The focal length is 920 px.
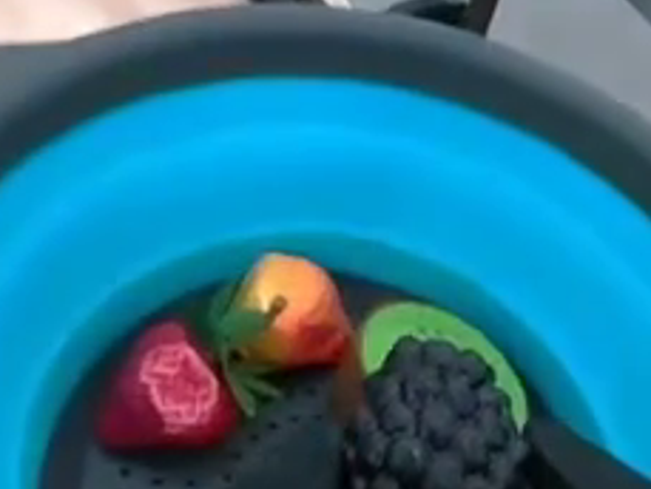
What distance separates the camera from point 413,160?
0.818 ft

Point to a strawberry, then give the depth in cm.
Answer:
[169,388], 22.1 cm

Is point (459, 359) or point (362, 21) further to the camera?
point (362, 21)

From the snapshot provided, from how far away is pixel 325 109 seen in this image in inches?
9.66

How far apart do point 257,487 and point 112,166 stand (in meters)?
0.155

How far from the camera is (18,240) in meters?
0.209

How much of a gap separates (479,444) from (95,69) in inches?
6.01

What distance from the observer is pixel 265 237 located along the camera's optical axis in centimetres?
25.5

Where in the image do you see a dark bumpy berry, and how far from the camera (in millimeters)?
[436,467], 91 millimeters

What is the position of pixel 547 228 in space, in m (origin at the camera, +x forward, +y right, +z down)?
(0.242, 0.058, -0.004)

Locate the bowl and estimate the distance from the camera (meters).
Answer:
[4, 154], 0.203 meters

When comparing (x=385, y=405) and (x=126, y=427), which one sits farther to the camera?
(x=126, y=427)

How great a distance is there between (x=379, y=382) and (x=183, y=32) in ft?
0.490

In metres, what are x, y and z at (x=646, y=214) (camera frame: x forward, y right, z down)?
(0.226, 0.079, -0.007)

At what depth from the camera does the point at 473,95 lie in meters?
0.241

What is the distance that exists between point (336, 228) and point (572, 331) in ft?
0.228

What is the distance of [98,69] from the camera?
8.50 inches

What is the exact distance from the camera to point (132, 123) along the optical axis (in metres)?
0.227

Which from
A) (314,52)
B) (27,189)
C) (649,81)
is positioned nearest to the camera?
(27,189)

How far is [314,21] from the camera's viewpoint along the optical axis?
238 millimetres
